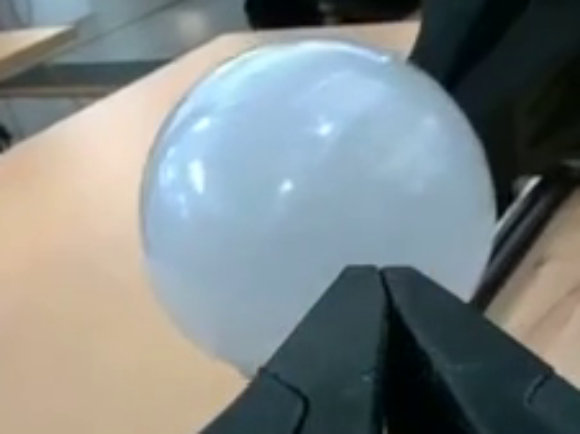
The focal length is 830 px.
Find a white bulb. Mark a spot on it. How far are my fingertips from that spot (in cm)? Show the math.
Where the fingertips would meet: pixel (382, 301), depth ≈ 11.0 cm
White bulb: pixel (316, 175), depth ≈ 12.6 cm
Forward = object depth - fingertip depth = 12.6 - 11.0 = 1.6 cm
Right of the fingertips ≈ -0.8 cm
Down from the fingertips ≈ -1.6 cm
Straight-line distance = √(forward² + right² + down²) = √(1.6² + (-0.8)² + (-1.6)²) = 2.4 cm
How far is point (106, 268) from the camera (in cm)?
75.4
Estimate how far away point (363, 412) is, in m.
0.07
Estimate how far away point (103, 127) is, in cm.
114.4
